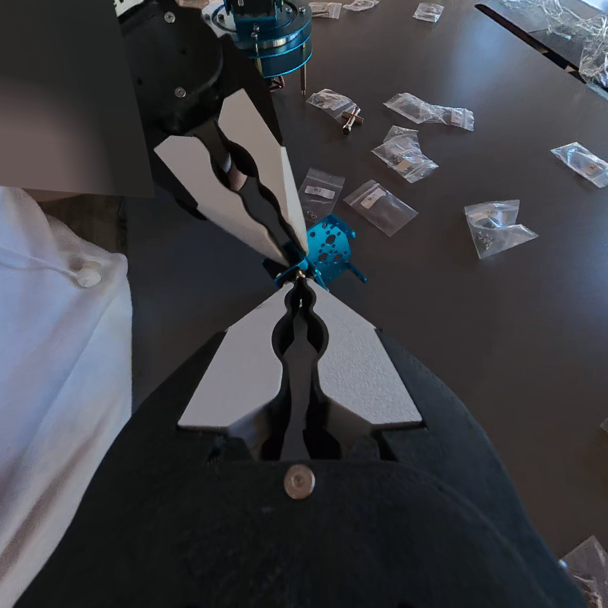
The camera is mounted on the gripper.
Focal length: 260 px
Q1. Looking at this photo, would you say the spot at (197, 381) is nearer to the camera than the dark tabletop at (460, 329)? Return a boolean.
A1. True

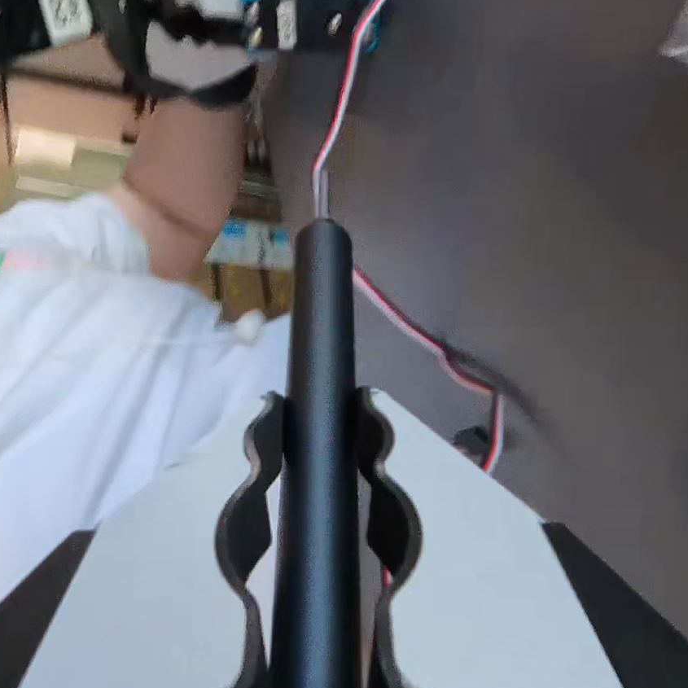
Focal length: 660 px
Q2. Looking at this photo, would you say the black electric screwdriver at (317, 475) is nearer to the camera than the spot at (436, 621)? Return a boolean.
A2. False

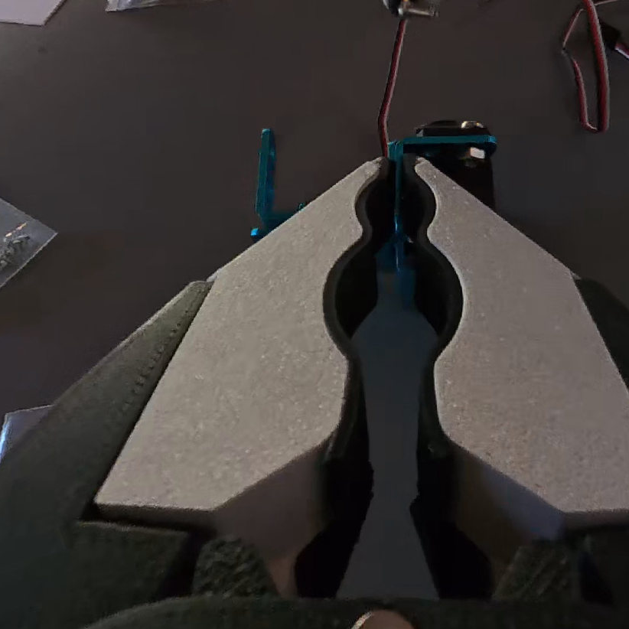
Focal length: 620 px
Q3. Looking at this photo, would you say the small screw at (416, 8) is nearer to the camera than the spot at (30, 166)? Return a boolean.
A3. True

